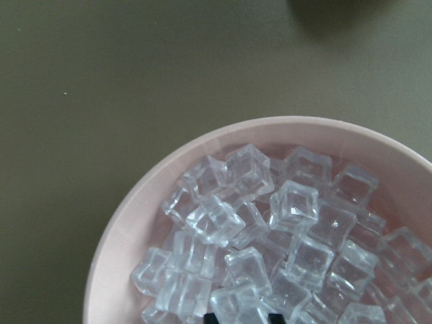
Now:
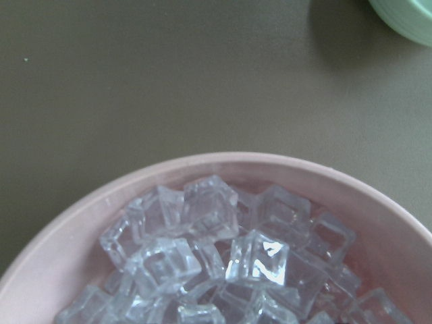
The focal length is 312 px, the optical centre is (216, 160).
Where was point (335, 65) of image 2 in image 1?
[320, 34]
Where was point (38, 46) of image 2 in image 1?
[71, 80]
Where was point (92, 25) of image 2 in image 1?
[109, 53]
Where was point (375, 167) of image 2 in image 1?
[376, 114]
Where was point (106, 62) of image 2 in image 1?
[127, 80]
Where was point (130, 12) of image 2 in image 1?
[137, 34]
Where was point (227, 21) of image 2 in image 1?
[218, 21]
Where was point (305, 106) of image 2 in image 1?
[301, 77]
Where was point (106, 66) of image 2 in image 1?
[127, 83]
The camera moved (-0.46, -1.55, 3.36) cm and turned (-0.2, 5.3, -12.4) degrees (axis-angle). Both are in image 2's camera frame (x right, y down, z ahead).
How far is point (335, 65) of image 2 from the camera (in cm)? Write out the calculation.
Match in image 1: (320, 34)
Lens distortion: small
With the camera's turn undone = (320, 34) rotated by (0.2, -5.3, 12.4) degrees = (313, 58)
Parallax in x = 313 − 335 = -22 px
Pixels from centre = 313 − 216 = 97 px
Depth = (focal length × move right − pixels from centre × move ahead) ÷ parallax = (312 × (-0.46) − 97 × 3.36) ÷ (-22) = (-143.52 − 325.92) ÷ (-22) = -469.44 ÷ (-22) = 21.3 cm
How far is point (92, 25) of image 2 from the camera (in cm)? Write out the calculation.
Match in image 1: (109, 53)
Lens distortion: small
With the camera's turn undone = (109, 53) rotated by (0.2, -5.3, 12.4) degrees = (103, 24)
Parallax in x = 103 − 92 = 11 px
Pixels from centre = 103 − 216 = -113 px
Depth = (focal length × move right − pixels from centre × move ahead) ÷ parallax = (312 × (-0.46) − (-113) × 3.36) ÷ 11 = (-143.52 − (-379.68)) ÷ 11 = 236.16 ÷ 11 = 21.5 cm
